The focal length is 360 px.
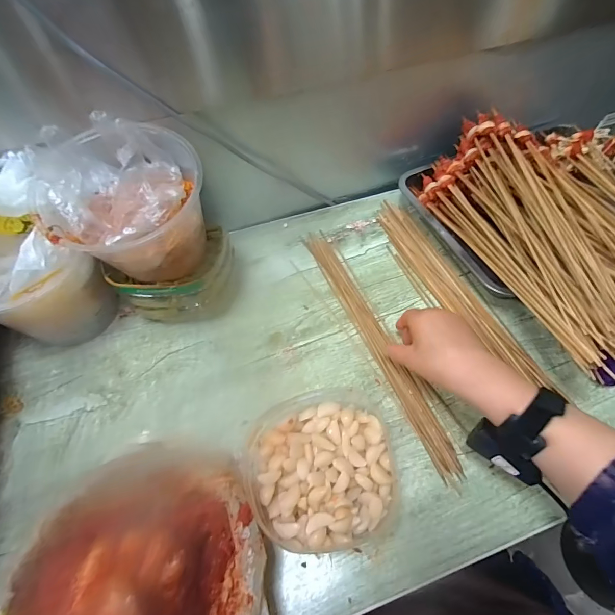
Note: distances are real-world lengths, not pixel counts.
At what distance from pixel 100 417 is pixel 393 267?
448mm

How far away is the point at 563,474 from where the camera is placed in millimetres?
271

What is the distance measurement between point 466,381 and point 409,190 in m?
0.375

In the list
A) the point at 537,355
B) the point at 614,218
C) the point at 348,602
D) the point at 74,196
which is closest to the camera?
the point at 348,602

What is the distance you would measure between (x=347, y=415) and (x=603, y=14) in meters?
2.033

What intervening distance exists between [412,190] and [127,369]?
510 millimetres

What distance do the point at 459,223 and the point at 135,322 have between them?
500 mm

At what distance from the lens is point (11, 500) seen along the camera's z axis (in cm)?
41.9

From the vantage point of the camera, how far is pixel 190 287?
0.480m

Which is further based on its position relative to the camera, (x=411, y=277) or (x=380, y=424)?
(x=411, y=277)

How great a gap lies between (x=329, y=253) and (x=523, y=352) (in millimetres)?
315

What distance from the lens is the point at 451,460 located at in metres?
0.385

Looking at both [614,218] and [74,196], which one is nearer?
[74,196]

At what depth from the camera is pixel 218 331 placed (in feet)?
1.709

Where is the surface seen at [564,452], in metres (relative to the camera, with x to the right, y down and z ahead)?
(0.208, 0.117, 0.268)

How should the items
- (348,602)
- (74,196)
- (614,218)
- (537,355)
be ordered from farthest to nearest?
(614,218) → (537,355) → (74,196) → (348,602)

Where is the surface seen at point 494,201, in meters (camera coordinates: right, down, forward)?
(0.282, -0.158, 0.519)

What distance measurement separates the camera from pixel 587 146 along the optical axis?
0.595 m

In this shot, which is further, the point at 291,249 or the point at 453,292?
the point at 291,249

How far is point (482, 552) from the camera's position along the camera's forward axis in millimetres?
339

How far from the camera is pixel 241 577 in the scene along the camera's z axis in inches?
11.76

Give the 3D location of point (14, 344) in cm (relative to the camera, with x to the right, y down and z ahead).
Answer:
(-40.2, 5.3, 53.3)

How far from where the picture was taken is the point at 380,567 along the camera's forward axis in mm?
342
